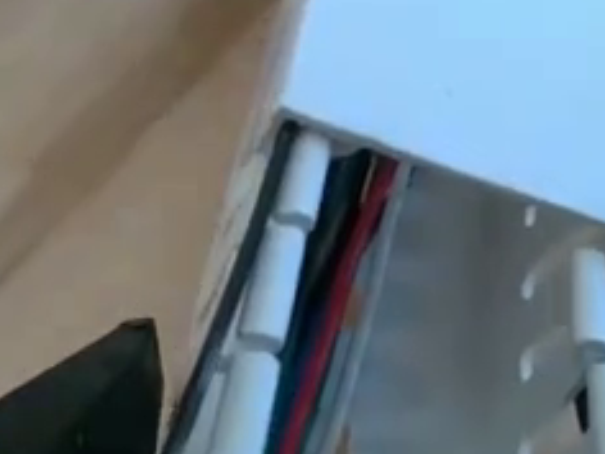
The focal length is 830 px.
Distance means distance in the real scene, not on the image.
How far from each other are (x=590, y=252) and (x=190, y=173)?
13.0 cm

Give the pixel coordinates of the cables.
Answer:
(349, 214)

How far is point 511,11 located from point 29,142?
6.35 inches

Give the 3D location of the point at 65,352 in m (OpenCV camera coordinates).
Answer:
(-0.052, 0.027, 0.181)

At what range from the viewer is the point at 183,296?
0.18m

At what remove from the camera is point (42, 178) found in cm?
21.1

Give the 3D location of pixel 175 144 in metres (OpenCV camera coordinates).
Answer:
(-0.032, -0.020, 0.207)

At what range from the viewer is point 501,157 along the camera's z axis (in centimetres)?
8.0

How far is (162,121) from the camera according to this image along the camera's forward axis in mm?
213

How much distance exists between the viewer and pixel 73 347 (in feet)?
0.59

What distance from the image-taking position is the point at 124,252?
192 millimetres

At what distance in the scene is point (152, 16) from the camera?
0.775 ft

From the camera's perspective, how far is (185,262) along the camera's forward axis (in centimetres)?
18.7

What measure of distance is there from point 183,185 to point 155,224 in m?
0.01
